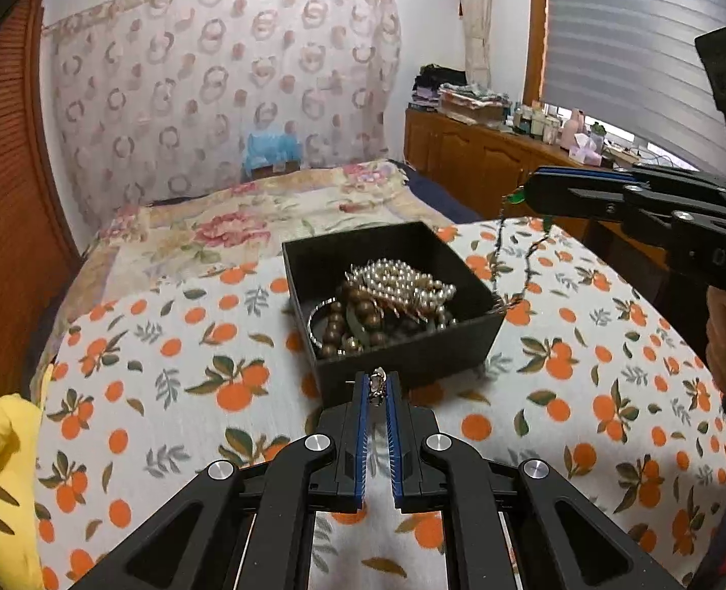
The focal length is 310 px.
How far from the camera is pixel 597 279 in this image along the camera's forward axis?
1.040ft

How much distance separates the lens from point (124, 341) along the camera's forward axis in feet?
0.757

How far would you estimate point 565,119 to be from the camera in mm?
1281

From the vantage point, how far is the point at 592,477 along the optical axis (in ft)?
0.473

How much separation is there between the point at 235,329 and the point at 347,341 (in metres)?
0.103

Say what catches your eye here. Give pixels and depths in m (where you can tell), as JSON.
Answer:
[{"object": "open black jewelry box", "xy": [419, 355], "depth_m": 0.183}, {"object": "small gold earring", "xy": [377, 386]}]

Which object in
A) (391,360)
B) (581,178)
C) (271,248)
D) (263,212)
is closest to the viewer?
(581,178)

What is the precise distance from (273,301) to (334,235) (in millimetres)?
82

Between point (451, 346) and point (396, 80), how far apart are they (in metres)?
2.237

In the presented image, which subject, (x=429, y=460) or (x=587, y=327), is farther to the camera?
(x=587, y=327)

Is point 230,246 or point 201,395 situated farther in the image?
point 230,246

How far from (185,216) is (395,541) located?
1288 millimetres

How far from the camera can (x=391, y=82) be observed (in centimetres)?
178.5

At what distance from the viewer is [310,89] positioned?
65.85 inches

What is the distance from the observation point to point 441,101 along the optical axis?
165.7 centimetres

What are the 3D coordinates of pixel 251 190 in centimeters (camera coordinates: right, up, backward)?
(-47.2, 44.2, -121.0)

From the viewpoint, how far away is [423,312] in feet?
0.798

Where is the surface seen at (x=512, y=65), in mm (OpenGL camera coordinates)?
(935, 1489, -1434)
